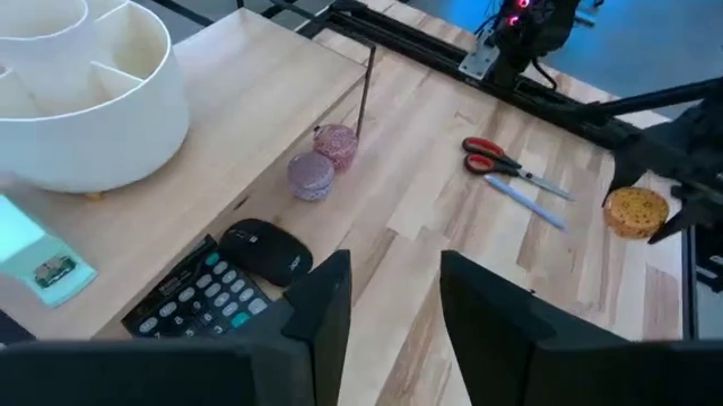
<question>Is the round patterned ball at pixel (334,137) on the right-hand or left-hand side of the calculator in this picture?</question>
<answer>right</answer>
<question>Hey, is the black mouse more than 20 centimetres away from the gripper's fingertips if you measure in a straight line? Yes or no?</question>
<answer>yes</answer>
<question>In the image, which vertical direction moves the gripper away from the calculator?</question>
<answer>up</answer>
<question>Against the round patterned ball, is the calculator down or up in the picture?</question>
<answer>down</answer>
